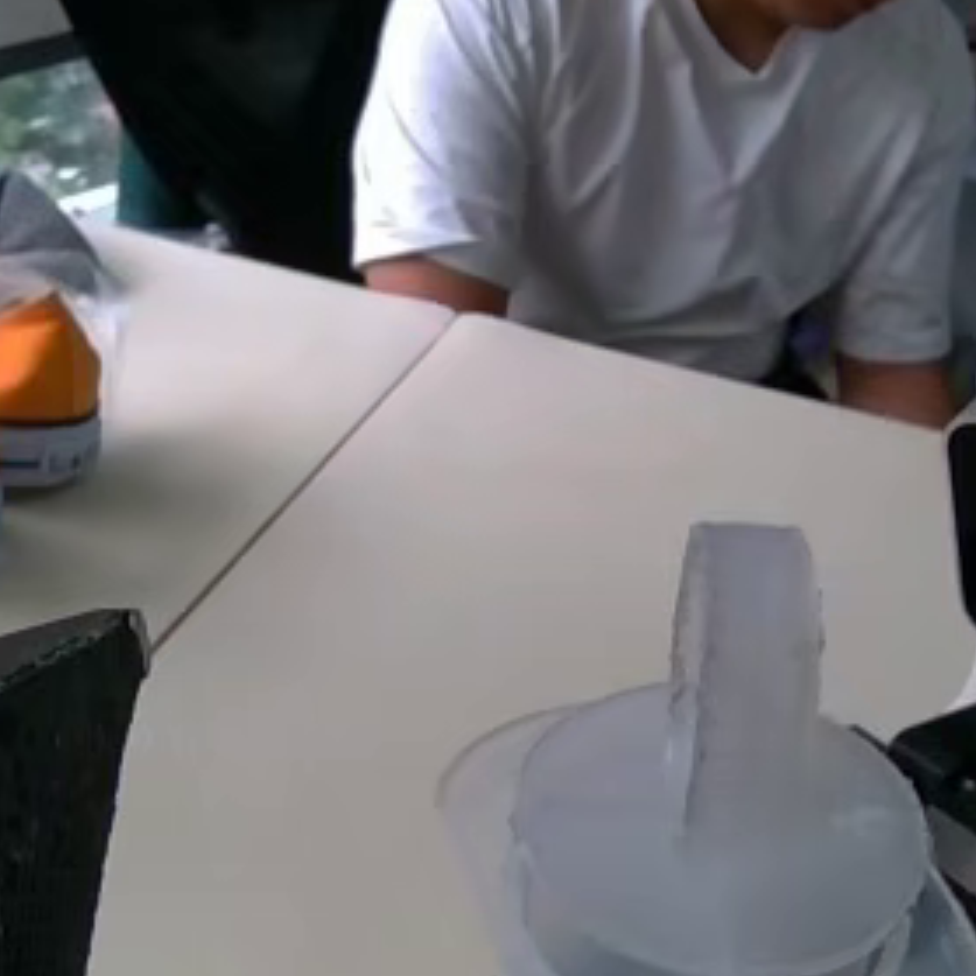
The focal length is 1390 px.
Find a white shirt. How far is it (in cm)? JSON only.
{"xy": [568, 145], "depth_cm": 95.1}
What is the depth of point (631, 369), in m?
0.758
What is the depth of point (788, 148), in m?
0.990
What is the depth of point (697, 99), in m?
0.956
